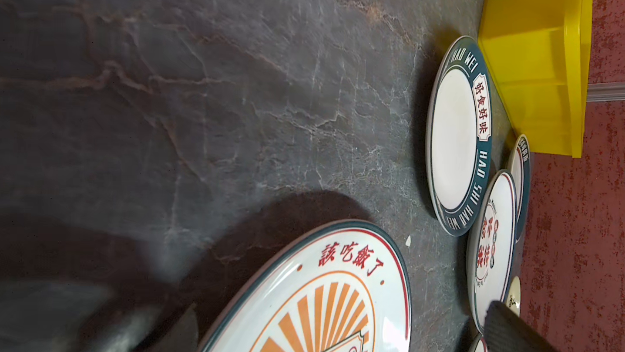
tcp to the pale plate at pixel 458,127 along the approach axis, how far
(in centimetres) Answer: I'd say 22.6cm.
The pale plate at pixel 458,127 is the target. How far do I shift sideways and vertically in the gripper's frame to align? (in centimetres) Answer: Move 12.5cm to the right and 3.1cm down.
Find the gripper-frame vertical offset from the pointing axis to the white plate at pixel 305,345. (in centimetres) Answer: Move 6.6cm down.
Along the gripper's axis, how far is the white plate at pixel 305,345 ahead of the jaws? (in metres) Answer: 0.032m along the approach axis.
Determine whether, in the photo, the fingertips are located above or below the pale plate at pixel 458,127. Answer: In the photo, the fingertips are below the pale plate at pixel 458,127.
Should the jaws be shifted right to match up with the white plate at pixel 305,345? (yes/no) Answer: no
